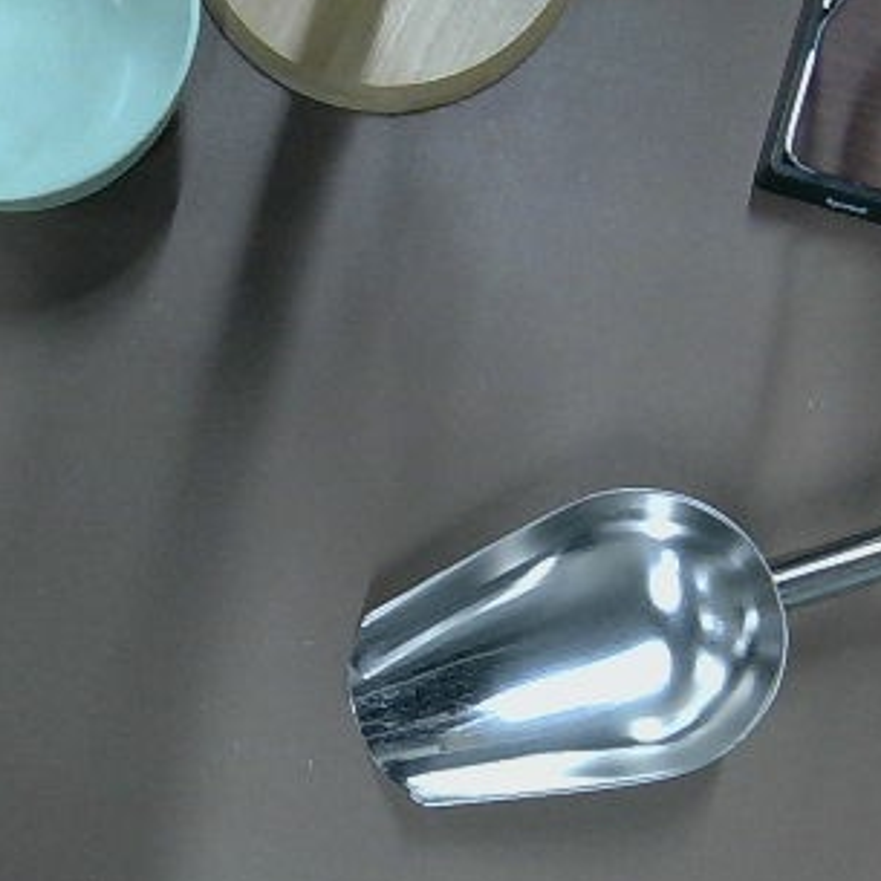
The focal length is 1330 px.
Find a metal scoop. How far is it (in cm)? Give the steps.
Location: (599, 654)
Edge pixels: (687, 499), (729, 749)
Apparent size = √((729 - 687)² + (749 - 499)²) = 254 px
Real size ≈ 8.4 cm
Distance from the camera = focal length · real size / apparent size = 1330 · 8.4 / 254 = 44.0 cm
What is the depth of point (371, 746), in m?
0.475
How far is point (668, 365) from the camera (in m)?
0.491
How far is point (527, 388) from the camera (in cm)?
49.0
